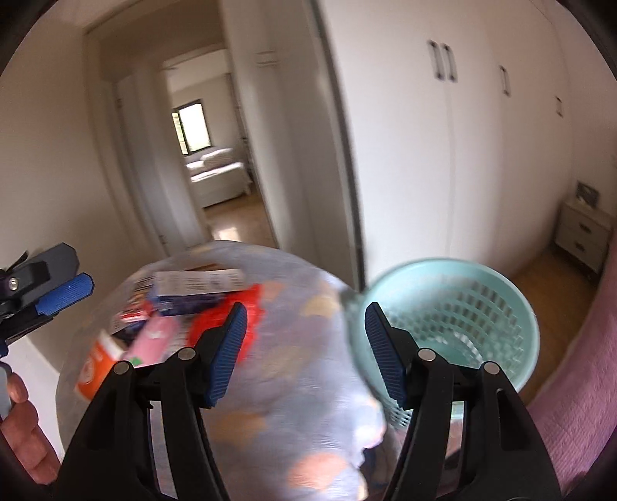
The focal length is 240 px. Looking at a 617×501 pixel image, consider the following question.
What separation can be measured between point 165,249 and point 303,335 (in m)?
2.48

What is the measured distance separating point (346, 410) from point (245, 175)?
3790 mm

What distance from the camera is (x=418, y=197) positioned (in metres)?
0.61

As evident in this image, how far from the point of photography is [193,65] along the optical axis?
2.80m

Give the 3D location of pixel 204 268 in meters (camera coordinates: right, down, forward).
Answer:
(-0.171, 0.029, 0.368)

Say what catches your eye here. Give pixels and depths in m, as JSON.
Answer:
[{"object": "pink packet", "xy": [154, 339], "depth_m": 0.247}, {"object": "crumpled red plastic wrapper", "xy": [253, 308], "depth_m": 0.276}, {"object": "light turquoise perforated plastic basket", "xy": [498, 285], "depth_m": 0.283}, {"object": "pale patterned cloth", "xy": [278, 389], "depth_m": 0.216}]

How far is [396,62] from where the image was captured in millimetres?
412

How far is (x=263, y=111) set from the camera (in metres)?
0.90

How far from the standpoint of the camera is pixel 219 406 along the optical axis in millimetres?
204

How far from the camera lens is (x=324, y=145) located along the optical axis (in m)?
0.62

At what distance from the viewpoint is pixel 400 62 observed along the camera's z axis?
0.41 meters

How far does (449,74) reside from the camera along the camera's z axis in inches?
17.83

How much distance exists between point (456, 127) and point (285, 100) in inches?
27.91

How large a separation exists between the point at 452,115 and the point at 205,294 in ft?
2.48

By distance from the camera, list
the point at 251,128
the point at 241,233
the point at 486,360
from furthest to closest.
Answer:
1. the point at 241,233
2. the point at 251,128
3. the point at 486,360

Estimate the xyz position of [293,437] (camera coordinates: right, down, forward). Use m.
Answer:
(-0.013, 0.172, 0.168)

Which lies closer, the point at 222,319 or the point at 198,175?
the point at 222,319

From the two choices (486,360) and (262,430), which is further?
(486,360)
